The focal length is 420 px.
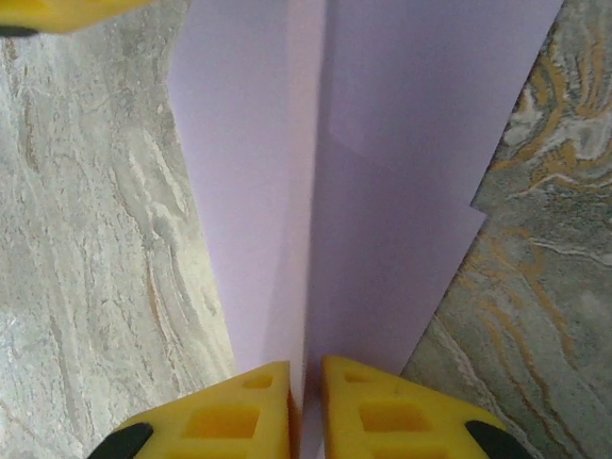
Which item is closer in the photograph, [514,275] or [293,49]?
[514,275]

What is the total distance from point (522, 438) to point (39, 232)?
0.174 m

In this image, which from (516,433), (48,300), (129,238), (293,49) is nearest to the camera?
(516,433)

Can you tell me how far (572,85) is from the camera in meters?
0.074

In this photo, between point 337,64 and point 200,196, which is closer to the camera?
point 337,64

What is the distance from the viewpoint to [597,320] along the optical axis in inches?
2.84

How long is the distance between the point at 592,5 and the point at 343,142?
0.053 meters

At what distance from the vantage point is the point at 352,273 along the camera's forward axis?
0.313ft

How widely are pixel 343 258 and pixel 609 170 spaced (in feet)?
0.175

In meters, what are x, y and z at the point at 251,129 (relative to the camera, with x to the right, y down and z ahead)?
(-0.015, -0.027, 0.111)

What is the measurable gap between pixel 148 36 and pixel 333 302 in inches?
4.12

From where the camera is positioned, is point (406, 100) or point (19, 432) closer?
point (406, 100)

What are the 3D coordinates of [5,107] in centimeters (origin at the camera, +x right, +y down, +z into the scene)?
(-13.3, -5.4, 18.0)

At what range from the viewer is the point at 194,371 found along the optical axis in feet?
0.395

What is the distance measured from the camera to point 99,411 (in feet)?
0.468

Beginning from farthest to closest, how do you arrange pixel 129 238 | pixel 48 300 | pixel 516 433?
1. pixel 48 300
2. pixel 129 238
3. pixel 516 433

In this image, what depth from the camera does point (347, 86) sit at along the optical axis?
0.097 metres

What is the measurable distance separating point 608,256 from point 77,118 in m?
0.166

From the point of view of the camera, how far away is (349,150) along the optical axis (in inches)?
3.78

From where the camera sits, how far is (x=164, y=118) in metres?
0.129

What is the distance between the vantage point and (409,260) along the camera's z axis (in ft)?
0.291

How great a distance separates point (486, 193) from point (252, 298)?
0.206 feet

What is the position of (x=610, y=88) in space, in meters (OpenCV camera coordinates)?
(0.053, -0.025, 0.072)
